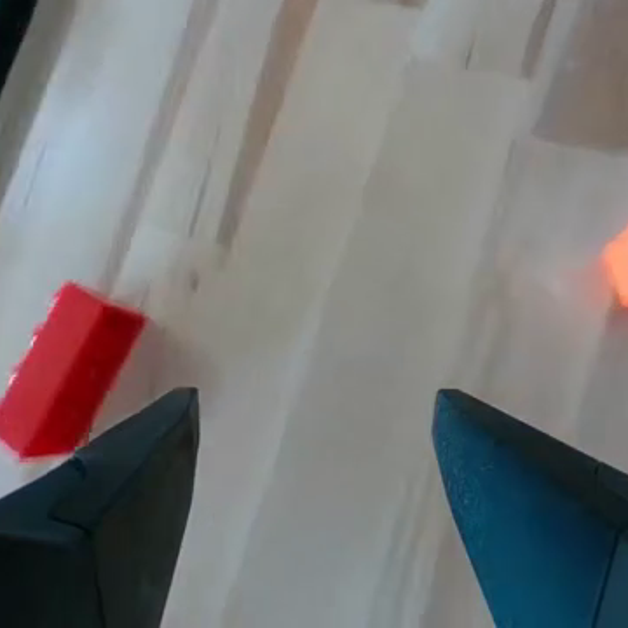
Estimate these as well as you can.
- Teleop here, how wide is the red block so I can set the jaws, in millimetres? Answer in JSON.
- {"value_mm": 33}
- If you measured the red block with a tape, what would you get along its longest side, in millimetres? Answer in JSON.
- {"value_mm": 62}
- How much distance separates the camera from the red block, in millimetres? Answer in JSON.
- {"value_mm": 198}
